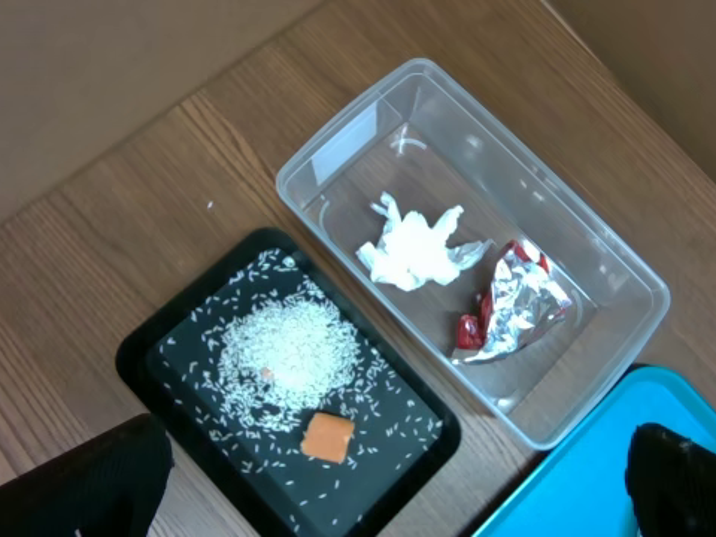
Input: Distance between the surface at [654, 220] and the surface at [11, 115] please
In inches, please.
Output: 24.1
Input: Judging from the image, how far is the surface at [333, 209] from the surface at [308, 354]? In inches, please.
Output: 5.8
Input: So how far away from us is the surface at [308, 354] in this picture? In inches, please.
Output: 18.5
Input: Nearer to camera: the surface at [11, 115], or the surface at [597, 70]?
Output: surface at [11, 115]
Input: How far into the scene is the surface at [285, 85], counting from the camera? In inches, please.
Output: 20.8
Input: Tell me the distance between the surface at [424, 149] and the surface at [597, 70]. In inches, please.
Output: 9.3
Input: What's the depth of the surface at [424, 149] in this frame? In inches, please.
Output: 20.5
